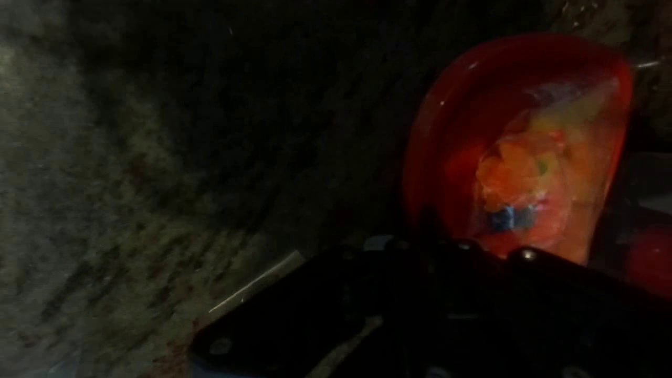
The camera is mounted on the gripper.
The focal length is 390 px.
Prompt: What is the true 3D distance from the point at (6, 171) to the point at (128, 313) (cm)?
Response: 8.4

Prompt: Depth to the pack at (525, 172), please. (Unit: cm)
Response: 17.8

Prompt: Checking: how far is the point at (159, 145) from my camera right now (cm)?
Response: 17.4

Prompt: The point at (6, 171) — depth (cm)?
Response: 15.1

Prompt: Can you tell how far the point at (285, 56) is from the camera (cm)?
Response: 18.9

Prompt: Looking at this photo, what's the depth of the point at (425, 62) (cm)?
Response: 22.9

Prompt: Based on this photo, what's the distance between the pack at (525, 172) and the point at (223, 123) (cm)?
Response: 14.4

Prompt: How much distance separates the camera from the point at (210, 166) (cm)?
Response: 18.8

